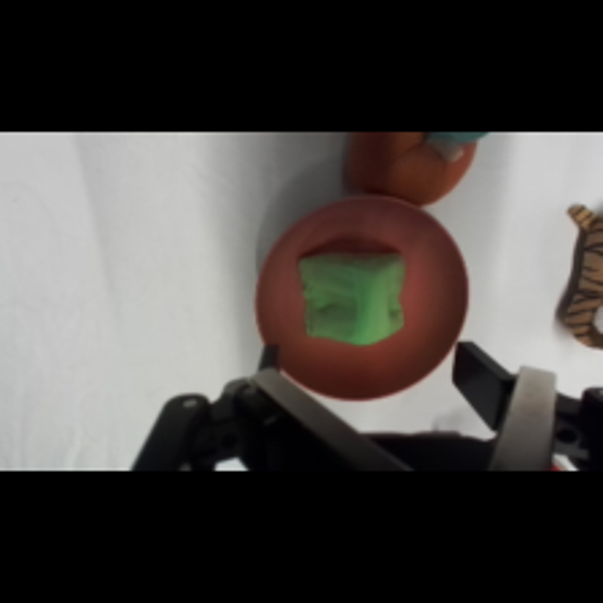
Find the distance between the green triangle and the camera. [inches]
approx. 11.3 in
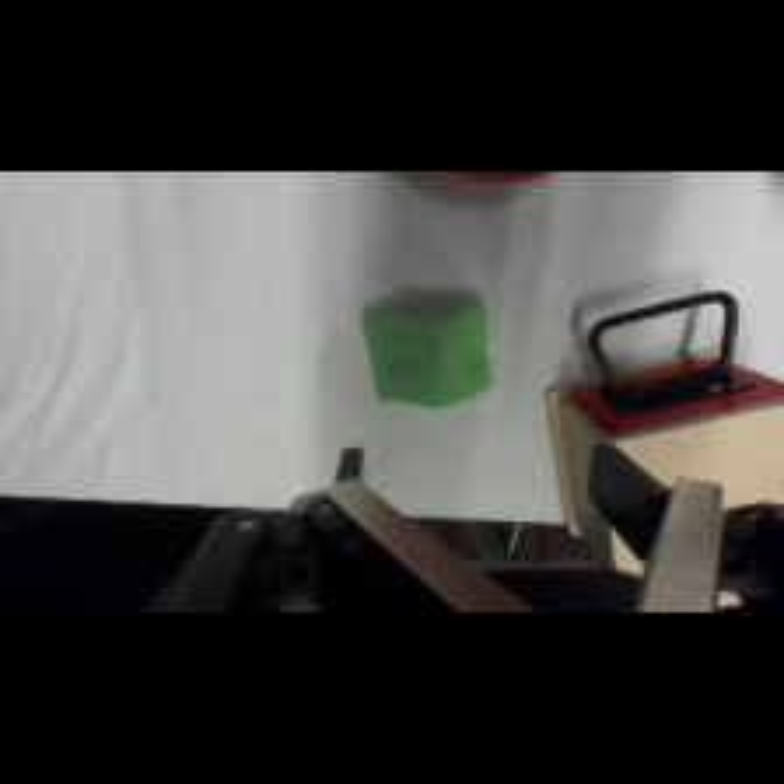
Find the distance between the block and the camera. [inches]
approx. 12.5 in
